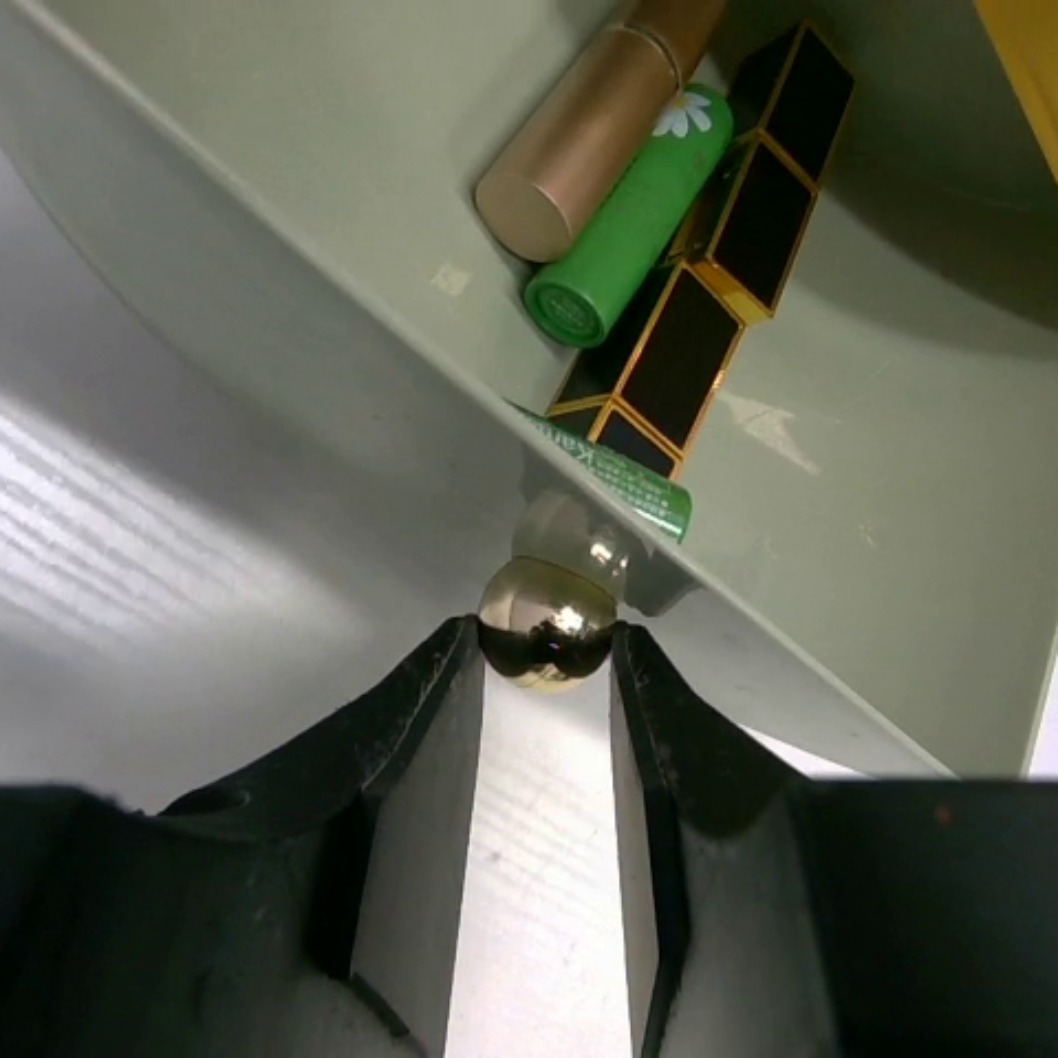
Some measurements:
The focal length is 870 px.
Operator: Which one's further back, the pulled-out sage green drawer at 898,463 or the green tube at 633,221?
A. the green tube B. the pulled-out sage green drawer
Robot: B
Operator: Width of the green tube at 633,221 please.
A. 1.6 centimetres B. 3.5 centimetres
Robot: A
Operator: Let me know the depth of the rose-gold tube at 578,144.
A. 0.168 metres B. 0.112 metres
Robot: A
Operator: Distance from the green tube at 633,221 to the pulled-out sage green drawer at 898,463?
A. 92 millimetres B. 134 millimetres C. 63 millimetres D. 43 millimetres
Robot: A
